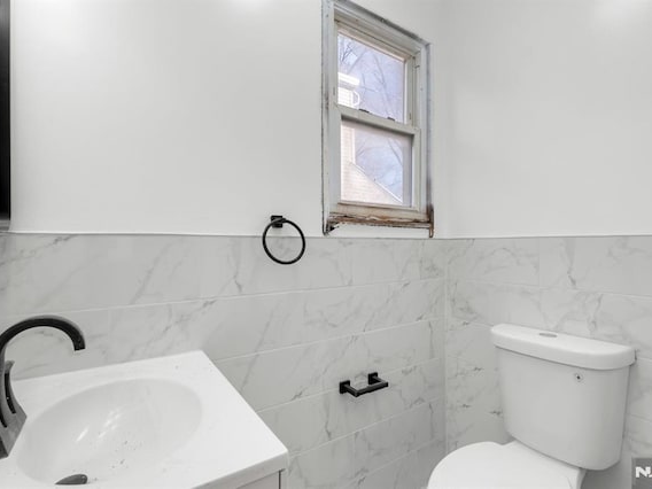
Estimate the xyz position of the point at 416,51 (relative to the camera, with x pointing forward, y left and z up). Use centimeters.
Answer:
(168, -46, 99)

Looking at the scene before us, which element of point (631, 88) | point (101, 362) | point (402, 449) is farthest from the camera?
point (402, 449)

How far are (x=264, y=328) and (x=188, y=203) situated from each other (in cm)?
50

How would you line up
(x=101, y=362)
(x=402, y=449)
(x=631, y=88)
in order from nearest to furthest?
(x=101, y=362), (x=631, y=88), (x=402, y=449)

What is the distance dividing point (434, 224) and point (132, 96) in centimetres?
137

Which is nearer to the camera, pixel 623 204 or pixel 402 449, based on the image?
pixel 623 204

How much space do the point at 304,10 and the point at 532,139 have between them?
1075 millimetres

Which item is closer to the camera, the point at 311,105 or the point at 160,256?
the point at 160,256

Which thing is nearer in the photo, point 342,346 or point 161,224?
point 161,224

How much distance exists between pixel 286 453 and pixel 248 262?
0.71m

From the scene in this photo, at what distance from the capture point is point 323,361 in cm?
133

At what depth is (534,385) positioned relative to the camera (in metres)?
1.22

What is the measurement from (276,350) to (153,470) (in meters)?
0.72

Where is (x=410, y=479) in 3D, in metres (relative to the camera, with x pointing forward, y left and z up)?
(1.59, -0.41, -1.13)

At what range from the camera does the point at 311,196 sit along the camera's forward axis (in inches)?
51.6

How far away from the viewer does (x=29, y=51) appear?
881mm

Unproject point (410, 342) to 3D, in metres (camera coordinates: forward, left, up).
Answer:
(1.59, -0.41, -0.47)

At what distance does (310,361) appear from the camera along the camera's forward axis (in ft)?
4.26

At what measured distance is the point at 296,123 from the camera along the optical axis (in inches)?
50.4

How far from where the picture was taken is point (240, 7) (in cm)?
116

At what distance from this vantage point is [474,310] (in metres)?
1.61

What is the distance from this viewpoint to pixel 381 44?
5.22ft

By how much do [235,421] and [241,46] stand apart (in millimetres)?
1160
